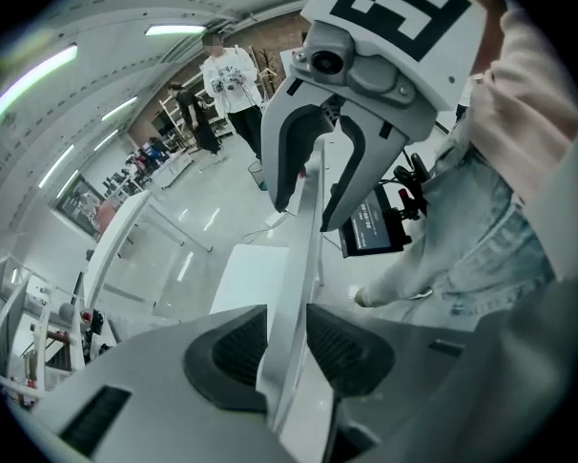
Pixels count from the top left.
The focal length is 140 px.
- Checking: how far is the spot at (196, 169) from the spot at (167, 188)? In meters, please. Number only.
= 0.91
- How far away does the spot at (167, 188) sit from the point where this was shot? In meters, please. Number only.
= 2.68
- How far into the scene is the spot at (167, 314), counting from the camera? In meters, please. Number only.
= 1.01
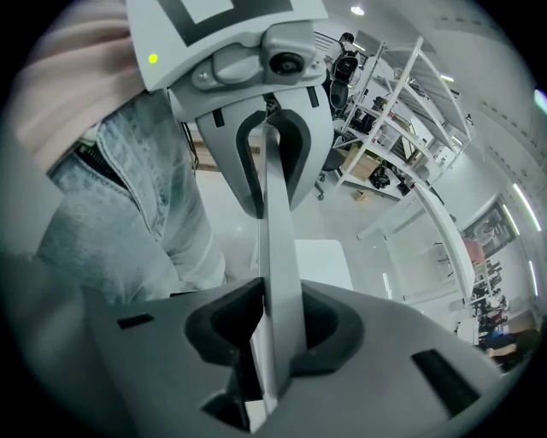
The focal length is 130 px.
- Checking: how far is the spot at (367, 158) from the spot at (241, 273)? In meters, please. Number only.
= 1.89
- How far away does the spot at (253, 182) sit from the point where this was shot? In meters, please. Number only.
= 0.10
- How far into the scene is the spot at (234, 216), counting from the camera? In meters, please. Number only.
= 1.05
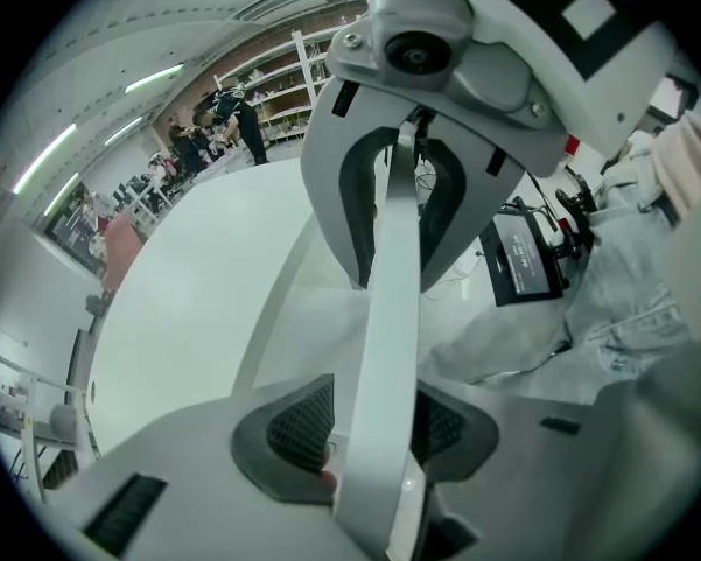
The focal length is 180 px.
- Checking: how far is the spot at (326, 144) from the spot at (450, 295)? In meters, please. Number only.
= 1.06
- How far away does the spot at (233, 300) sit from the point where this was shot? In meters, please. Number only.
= 0.20
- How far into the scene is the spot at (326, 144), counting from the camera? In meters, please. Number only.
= 0.08
